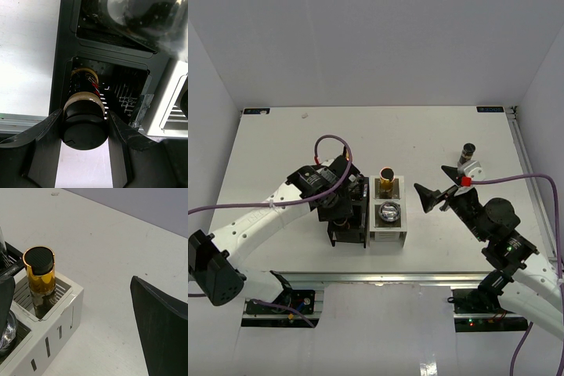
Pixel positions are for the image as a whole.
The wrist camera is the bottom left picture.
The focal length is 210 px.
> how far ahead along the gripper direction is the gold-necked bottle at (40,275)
8.1 centimetres more.
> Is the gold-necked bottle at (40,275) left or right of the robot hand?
Left, I think.
